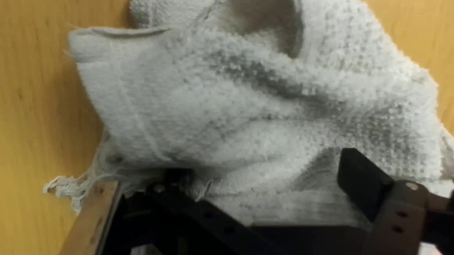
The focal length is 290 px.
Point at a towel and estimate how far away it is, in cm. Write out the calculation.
Position in the image: (258, 78)
Edges: (91, 102), (436, 111)
Apparent size = sqrt((436 - 91)**2 + (111 - 102)**2) = 345 px
True size ~ 15.6 cm
Depth = focal length * true size / apparent size = 290 * 15.6 / 345 = 13.1 cm
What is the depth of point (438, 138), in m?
0.138
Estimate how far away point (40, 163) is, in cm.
18.5
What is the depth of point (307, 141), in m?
0.142
